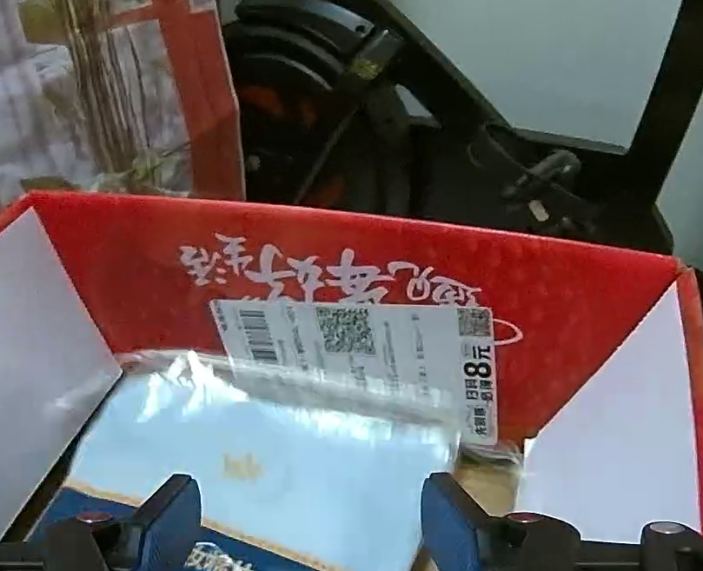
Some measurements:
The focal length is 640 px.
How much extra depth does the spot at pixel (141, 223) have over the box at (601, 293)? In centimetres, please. 5
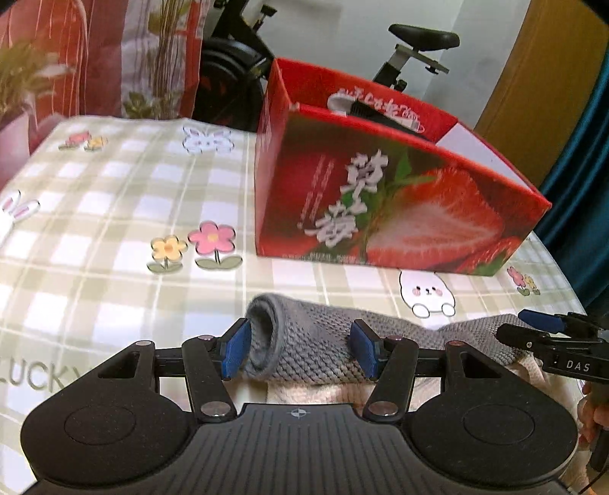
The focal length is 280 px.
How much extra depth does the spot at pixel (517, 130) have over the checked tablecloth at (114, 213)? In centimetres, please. 34
